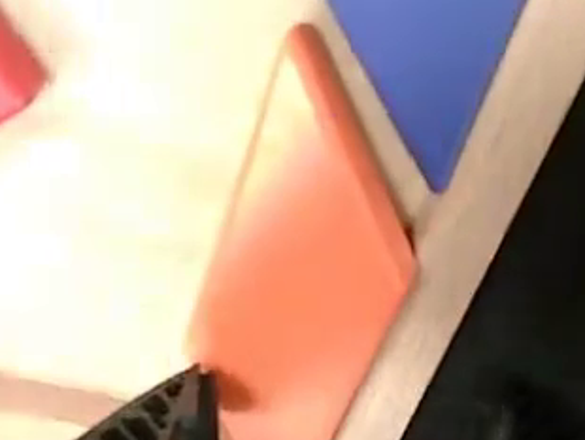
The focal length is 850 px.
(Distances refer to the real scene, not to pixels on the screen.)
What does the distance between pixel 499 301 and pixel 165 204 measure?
0.05 meters

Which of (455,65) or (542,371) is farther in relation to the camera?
(542,371)

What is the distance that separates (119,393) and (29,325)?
0.02 meters

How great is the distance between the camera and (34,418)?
132mm

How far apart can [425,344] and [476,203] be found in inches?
0.94

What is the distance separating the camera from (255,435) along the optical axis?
0.427ft

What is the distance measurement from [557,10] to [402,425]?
0.213 ft

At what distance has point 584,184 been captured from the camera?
0.12 meters

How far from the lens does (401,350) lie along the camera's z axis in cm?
12.3

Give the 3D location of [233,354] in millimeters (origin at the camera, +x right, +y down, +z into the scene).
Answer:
(-9, 20, 123)

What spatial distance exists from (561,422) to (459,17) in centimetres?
5.4

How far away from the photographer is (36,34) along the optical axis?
0.10m

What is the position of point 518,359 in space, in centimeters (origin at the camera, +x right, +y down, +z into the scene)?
(3.5, 2.2, 13.2)

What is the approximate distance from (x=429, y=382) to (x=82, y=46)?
0.07 m

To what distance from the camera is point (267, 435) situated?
0.13 metres

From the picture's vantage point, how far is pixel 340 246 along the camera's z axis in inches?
4.29

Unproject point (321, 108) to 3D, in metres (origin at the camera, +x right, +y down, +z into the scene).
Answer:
(0.003, -0.013, 0.101)

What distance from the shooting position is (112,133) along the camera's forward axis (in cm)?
11.1

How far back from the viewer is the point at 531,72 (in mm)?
101
